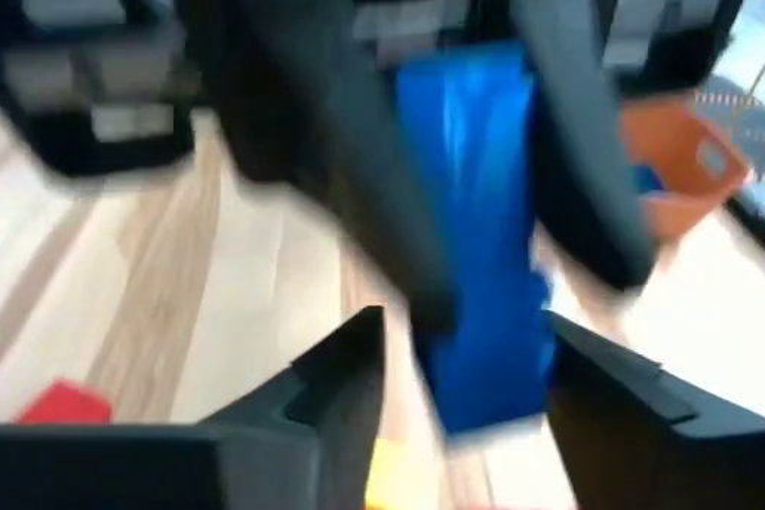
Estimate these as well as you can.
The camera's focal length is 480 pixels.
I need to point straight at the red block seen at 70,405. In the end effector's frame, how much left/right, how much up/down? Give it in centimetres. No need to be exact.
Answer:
17 cm to the left, then 9 cm down
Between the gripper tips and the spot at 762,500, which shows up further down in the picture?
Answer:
The spot at 762,500
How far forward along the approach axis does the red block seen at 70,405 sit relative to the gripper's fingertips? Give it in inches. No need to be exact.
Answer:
Approximately 3 in
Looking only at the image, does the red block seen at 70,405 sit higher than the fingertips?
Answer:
No
